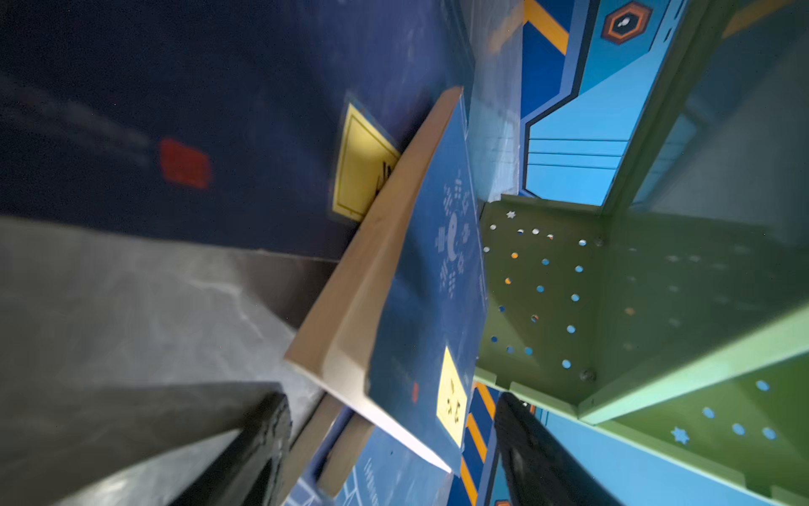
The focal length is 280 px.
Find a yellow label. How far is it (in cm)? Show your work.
Location: (369, 155)
Opposite edges: (353, 219), (375, 128)
Size in the image = √((375 - 353)² + (219 - 128)²) = 94 px
Physical size ≈ 3.0 cm
Distance from the camera = focal length × physical size / size in the image = 280 × 3.0 / 94 = 8.9 cm
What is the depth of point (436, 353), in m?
0.124
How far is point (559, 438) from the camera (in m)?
0.590
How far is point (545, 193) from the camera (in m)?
0.661
